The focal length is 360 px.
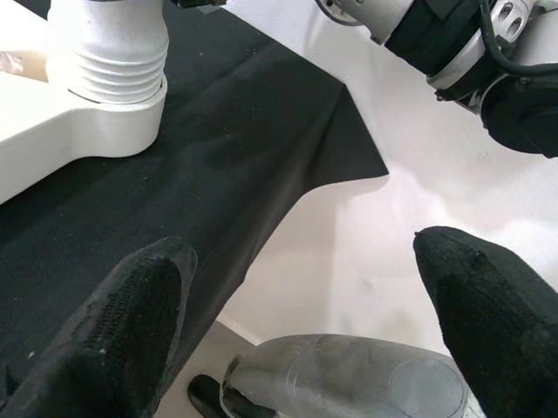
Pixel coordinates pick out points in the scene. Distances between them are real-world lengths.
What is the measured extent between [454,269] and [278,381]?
339 mm

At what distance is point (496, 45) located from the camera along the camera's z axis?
7.88 inches

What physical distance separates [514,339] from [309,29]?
380 millimetres

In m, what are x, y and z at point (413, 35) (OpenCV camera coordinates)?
(0.079, -0.106, 0.213)

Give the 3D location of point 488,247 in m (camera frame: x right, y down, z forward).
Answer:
(0.047, 0.009, 0.081)

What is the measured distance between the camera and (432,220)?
447 millimetres

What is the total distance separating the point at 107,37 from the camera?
0.18 metres

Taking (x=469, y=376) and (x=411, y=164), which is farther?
(x=411, y=164)

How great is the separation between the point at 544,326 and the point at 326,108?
337 millimetres

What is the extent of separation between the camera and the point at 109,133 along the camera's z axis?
0.713 feet

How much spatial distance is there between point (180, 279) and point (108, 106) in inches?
6.18

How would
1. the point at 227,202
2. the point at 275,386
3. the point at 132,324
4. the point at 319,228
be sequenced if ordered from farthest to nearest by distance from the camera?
the point at 319,228
the point at 275,386
the point at 227,202
the point at 132,324

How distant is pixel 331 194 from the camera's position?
0.49 meters

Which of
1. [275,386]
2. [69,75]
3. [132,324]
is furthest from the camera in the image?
[275,386]

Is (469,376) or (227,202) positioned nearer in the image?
(469,376)

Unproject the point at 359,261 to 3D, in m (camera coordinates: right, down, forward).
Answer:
(0.118, 0.080, 0.545)

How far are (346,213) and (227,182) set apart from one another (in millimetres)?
272

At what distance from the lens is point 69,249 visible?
0.621 feet

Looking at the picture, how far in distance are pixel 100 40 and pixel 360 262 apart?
45.7 centimetres

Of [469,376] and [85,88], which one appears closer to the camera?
[469,376]

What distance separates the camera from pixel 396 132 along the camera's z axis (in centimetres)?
39.7

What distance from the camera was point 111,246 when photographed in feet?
0.66

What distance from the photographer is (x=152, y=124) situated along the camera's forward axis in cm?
23.3
